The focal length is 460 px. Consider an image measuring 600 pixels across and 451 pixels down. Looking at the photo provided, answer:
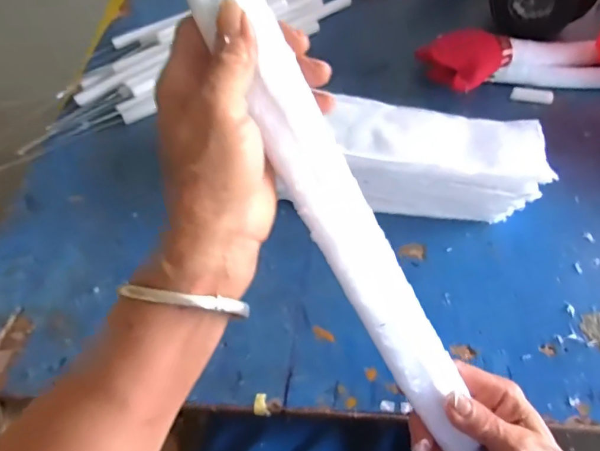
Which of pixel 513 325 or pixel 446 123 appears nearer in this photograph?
pixel 513 325

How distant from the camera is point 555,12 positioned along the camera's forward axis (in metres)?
0.606

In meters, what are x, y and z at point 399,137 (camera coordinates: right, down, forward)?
(0.112, -0.096, 0.502)

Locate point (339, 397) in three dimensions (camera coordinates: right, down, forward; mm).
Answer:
(38, 158, 421)

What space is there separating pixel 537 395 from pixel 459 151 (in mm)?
257

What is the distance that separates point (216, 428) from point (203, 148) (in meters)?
0.403

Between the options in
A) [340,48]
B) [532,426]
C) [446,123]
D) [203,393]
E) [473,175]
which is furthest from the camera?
[340,48]

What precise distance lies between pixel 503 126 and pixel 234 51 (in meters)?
0.400

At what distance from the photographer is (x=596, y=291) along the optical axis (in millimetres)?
459

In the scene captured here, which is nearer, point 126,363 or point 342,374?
point 126,363

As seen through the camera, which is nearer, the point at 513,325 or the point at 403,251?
the point at 513,325

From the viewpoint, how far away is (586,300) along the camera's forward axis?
1.491 feet

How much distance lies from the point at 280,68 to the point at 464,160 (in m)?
0.308

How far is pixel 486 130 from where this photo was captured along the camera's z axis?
51.1 centimetres

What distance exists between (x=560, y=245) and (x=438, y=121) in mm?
196

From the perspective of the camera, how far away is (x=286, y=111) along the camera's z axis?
0.239m

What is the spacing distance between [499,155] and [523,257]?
0.378 ft

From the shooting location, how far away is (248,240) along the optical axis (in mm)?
230

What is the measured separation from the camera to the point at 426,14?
76.7 centimetres

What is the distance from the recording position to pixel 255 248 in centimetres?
23.9

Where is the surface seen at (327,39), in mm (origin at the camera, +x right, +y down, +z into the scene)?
(46, -281, 708)

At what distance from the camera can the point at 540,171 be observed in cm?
46.5

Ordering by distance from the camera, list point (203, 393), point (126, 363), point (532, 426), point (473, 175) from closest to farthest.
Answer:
1. point (126, 363)
2. point (532, 426)
3. point (203, 393)
4. point (473, 175)
